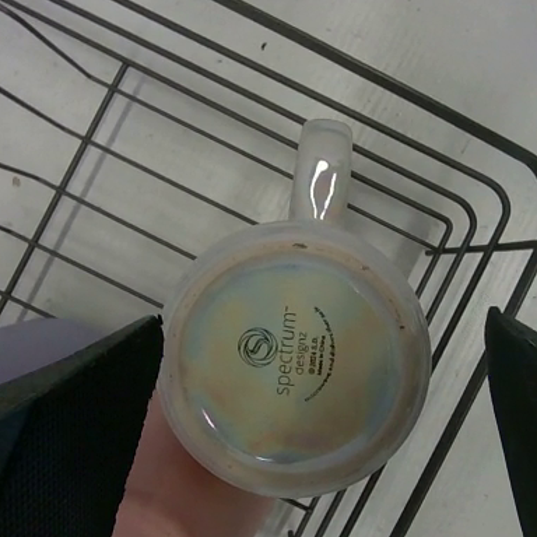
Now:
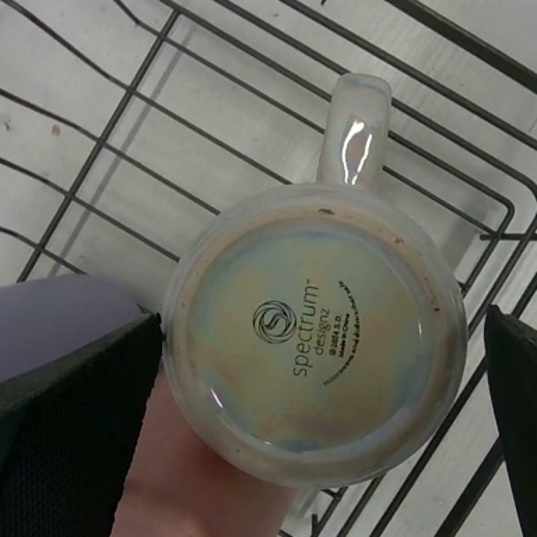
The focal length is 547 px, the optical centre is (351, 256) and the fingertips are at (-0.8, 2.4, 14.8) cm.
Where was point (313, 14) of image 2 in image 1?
[251, 64]
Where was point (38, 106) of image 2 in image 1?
out of view
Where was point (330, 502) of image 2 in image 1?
[303, 516]
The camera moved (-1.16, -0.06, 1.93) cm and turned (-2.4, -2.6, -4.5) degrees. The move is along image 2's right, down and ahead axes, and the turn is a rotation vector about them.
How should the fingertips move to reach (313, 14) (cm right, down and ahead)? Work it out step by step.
Same point in image 1: (251, 64)
Lens distortion: small
Without the rotation = (251, 64) rotated by (2.4, 2.6, 4.5) degrees = (291, 33)
Shift in x = 291 - 313 = -22 px
Pixels from centre = 291 - 351 = -60 px
Depth = (focal length * move right - pixels from centre * move ahead) / shift = (547 * (-1.16) - (-60) * 1.93) / (-22) = (-634.52 - (-115.8)) / (-22) = -518.72 / (-22) = 23.6 cm
Right of the camera = (x - centre x) * depth / focal length = (313 - 351) * 23.6 / 547 = -1.6 cm
Down from the camera = (y - centre y) * depth / focal length = (14 - 256) * 23.6 / 547 = -10.4 cm
From the fingertips = (right, down, depth) - fingertips = (-1.6, -10.4, 23.6) - (-0.8, 2.4, 14.8) = (-0.8, -12.8, 8.8) cm
Is that point where the fingertips would close? no
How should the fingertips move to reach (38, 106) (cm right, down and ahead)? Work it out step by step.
Same point in image 1: out of view, so can't triangulate
Estimated depth: about 28.8 cm
Right of the camera: about -16.7 cm
Down from the camera: about -7.9 cm
From the fingertips = (right, down, depth) - fingertips = (-16.7, -7.9, 28.8) - (-0.8, 2.4, 14.8) = (-15.9, -10.3, 14.0) cm
Is that point where the fingertips would close? no
